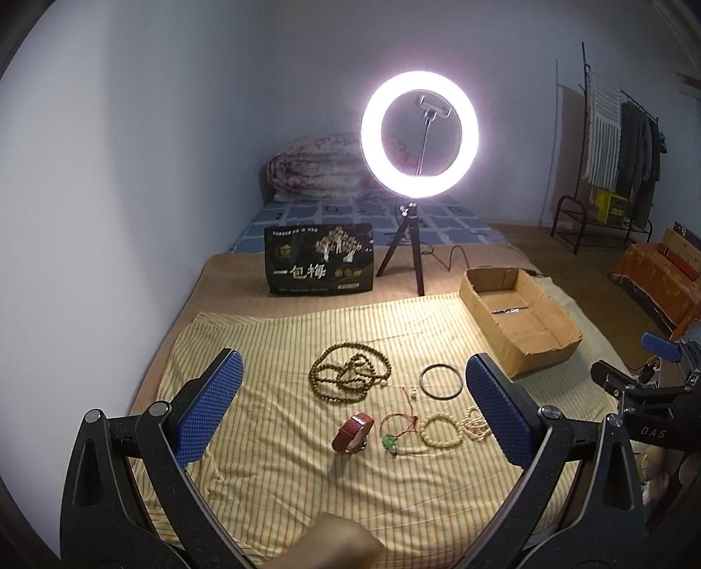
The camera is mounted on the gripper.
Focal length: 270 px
[request] Compared with the striped cloth at x=268, y=471, is the black snack bag at x=307, y=259 down or up in the picture?
[reply] up
[request] Is the black snack bag at x=307, y=259 over 7 cm across? True or false?
[reply] true
[request] If the black snack bag at x=307, y=259 stays put, does the striped cloth at x=268, y=471 need a nudge closer to the camera or farther from the camera to meet it?
[reply] farther
